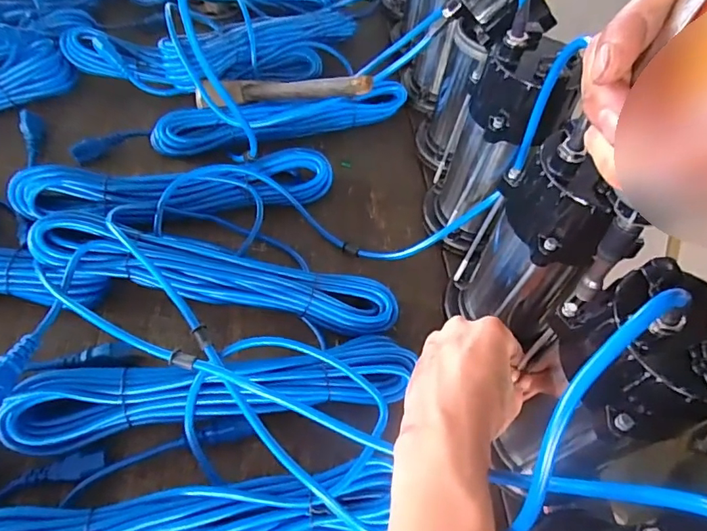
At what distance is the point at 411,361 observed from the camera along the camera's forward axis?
0.452 meters

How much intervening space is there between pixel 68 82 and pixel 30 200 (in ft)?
0.810

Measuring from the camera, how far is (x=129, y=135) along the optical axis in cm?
63.8

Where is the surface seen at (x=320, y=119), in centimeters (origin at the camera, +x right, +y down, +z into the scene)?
(-4.6, -20.1, 66.2)

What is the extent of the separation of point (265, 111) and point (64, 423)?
1.406 feet

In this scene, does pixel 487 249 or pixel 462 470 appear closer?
pixel 462 470

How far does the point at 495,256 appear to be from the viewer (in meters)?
0.463

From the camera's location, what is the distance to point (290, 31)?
2.338 ft

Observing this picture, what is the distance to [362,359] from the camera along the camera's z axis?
44.6cm

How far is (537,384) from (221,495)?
0.258m

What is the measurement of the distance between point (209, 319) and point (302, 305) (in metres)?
0.100

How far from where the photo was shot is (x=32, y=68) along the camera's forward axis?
2.137 feet

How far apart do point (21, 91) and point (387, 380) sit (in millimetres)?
633

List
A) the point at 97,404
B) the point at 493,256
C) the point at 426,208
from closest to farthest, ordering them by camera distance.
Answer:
the point at 97,404
the point at 493,256
the point at 426,208

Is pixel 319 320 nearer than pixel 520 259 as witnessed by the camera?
No

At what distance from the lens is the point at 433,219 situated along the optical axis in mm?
579

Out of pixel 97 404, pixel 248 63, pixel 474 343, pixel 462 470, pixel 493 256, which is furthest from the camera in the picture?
pixel 248 63

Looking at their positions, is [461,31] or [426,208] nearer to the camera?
[461,31]

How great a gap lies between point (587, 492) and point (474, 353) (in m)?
0.107

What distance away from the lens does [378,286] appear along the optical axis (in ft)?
1.620

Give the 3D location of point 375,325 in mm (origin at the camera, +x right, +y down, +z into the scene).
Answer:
(22, 61, 489)

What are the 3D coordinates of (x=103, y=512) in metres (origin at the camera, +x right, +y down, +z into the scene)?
(-0.189, 0.187, 0.363)

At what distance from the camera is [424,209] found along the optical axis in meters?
0.590
